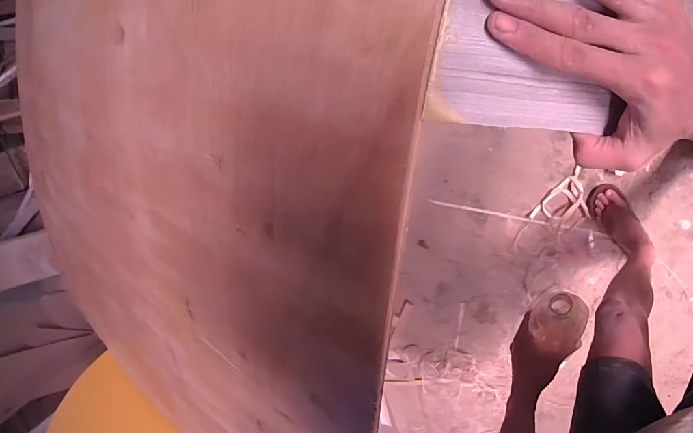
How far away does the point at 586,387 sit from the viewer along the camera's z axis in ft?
1.603

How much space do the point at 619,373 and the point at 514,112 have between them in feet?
1.529

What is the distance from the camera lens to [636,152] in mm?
201

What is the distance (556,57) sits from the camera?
0.574 feet

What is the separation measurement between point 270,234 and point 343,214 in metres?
0.073

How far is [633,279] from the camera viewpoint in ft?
2.229

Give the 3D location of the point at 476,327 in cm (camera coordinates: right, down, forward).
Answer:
(42.2, 37.8, 133.6)

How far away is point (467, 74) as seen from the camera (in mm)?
192

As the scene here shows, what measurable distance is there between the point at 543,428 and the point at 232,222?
5.005ft

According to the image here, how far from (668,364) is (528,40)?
1275 millimetres

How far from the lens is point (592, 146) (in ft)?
0.697

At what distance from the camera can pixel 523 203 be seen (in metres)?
1.065

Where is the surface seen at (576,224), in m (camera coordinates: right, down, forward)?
(0.598, 0.027, 0.988)

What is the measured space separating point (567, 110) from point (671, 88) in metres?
0.064

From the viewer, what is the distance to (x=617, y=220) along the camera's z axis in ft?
2.889

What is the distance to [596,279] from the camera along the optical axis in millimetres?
1017

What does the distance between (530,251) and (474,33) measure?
1.046 m

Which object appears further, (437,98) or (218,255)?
(218,255)

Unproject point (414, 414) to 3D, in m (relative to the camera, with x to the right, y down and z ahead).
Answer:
(0.246, 0.843, 1.637)
